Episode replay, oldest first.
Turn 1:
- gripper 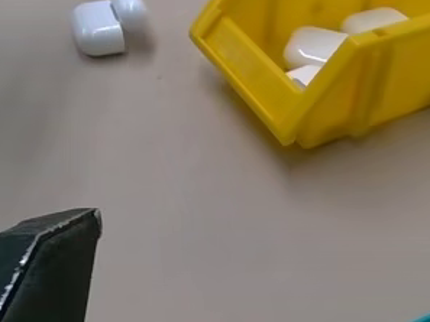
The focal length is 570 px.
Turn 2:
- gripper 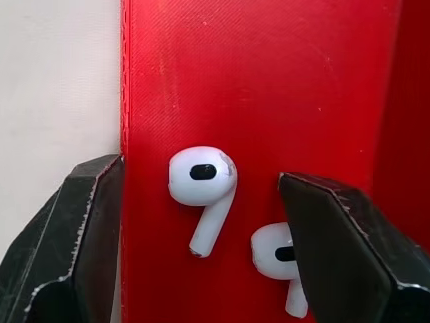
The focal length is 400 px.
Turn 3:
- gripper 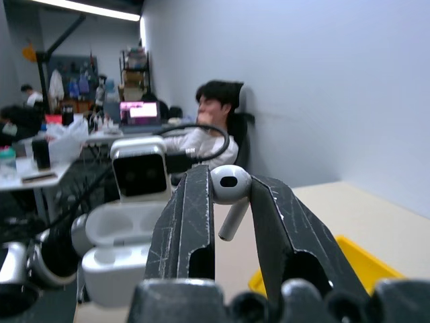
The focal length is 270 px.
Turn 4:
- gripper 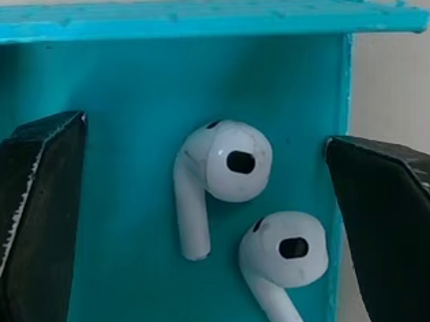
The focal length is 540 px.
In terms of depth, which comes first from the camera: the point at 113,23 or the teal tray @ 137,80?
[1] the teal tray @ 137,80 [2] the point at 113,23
[2] the point at 113,23
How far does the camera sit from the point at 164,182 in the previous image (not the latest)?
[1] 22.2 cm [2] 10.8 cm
[1] 22.2 cm
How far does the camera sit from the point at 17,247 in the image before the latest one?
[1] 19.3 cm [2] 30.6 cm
[2] 30.6 cm
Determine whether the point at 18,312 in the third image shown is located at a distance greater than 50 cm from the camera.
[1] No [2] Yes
[1] No
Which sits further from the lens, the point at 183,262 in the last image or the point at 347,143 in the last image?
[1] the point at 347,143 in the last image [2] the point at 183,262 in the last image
[2] the point at 183,262 in the last image
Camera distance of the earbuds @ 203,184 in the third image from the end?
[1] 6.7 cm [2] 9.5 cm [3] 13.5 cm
[2] 9.5 cm
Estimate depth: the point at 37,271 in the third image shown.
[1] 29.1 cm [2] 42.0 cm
[1] 29.1 cm
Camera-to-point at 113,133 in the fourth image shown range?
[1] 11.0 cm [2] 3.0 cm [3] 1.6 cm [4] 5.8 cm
[1] 11.0 cm
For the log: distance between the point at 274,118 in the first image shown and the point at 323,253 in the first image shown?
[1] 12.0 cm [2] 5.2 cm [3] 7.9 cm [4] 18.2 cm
[3] 7.9 cm
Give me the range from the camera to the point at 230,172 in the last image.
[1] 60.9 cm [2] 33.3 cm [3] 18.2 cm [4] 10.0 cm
[4] 10.0 cm
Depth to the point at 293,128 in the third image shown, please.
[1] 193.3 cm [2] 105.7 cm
[2] 105.7 cm
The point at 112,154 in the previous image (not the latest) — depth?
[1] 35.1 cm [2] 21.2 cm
[2] 21.2 cm
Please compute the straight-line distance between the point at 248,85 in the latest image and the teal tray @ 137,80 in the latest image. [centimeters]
2.2 cm.
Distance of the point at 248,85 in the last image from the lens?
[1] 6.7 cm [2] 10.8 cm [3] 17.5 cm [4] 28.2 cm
[2] 10.8 cm
